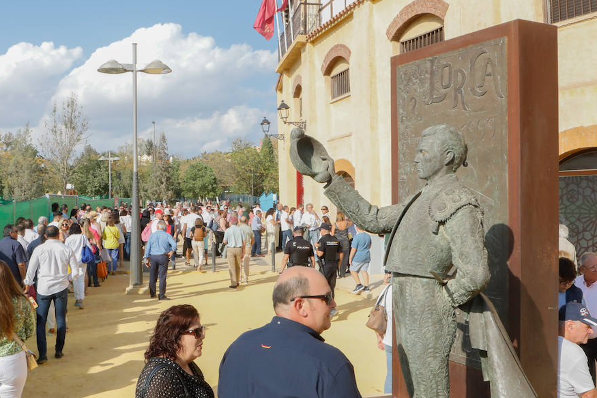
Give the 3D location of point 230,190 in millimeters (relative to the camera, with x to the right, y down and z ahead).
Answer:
(-7826, -939, 65425)

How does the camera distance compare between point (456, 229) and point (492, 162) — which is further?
point (492, 162)

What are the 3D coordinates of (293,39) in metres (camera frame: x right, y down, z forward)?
(-0.22, -6.21, 22.38)

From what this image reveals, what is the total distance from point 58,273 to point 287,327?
6.49 meters

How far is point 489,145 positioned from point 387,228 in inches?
45.3

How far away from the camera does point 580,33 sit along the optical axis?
10846mm

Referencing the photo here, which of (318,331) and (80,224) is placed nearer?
(318,331)

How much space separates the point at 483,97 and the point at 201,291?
1078 centimetres

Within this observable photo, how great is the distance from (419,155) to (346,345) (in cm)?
613

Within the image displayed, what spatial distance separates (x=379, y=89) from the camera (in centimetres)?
1625

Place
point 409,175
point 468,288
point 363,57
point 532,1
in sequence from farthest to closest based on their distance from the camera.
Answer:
point 363,57 > point 532,1 > point 409,175 > point 468,288

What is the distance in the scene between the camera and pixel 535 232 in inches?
169

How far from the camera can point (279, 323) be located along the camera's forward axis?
2.54 meters

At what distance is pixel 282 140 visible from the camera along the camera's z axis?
80.5 feet

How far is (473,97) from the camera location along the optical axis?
4.53m

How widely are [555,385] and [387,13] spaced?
1271 cm

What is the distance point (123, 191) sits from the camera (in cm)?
5951

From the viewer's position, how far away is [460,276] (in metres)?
3.22

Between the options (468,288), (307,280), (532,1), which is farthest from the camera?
(532,1)

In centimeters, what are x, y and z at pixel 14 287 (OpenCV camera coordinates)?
(-247, 77, 478)

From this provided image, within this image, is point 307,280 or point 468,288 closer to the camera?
point 307,280

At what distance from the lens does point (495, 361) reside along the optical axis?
3.46 m

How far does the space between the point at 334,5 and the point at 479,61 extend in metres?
15.1
